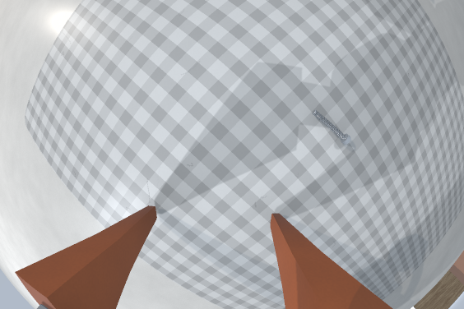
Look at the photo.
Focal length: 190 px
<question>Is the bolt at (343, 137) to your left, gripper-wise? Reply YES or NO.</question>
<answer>NO</answer>
